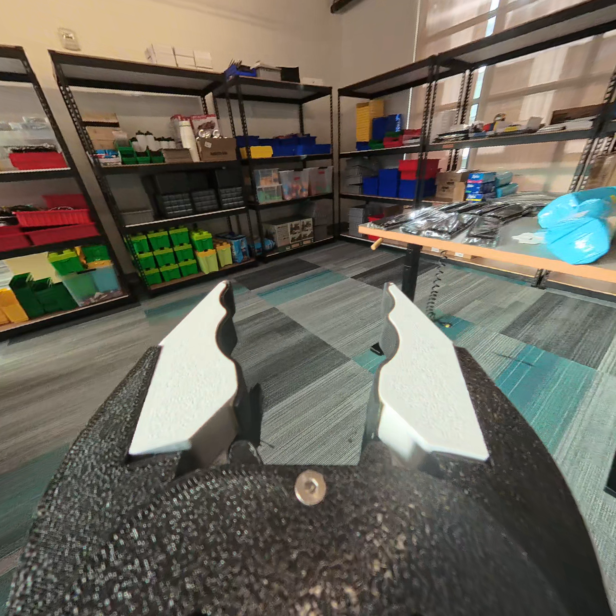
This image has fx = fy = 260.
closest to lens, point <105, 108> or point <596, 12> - Point <596, 12>
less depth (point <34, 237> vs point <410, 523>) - Point <410, 523>
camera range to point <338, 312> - 2.09 metres
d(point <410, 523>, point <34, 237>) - 2.84 metres
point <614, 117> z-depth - 1.65 metres
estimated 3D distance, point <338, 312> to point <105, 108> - 2.88 metres
